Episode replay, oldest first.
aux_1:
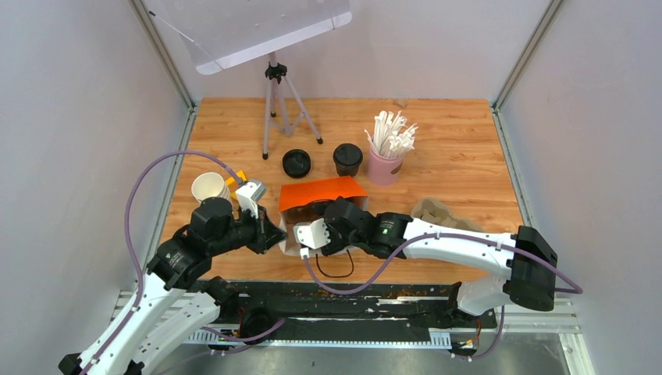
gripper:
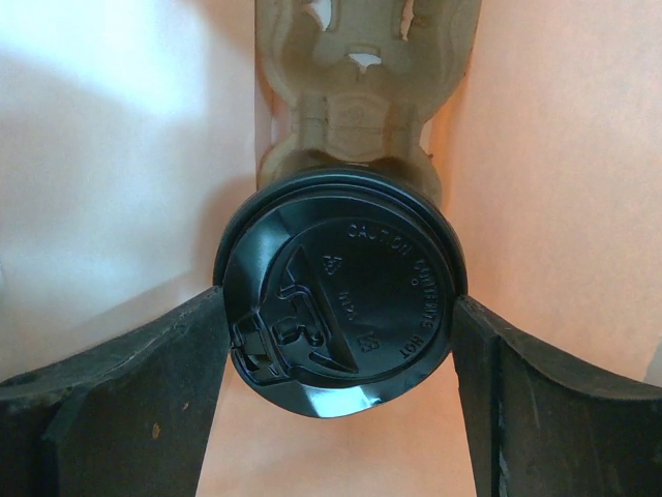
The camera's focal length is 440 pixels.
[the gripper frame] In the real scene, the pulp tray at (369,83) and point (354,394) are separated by 10.7 cm, point to point.
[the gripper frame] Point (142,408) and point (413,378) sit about 8.3 cm from each other.
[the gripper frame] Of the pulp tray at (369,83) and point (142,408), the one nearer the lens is point (142,408).
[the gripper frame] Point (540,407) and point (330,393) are 8.6 cm apart.
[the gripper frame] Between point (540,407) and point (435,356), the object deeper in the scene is point (435,356).
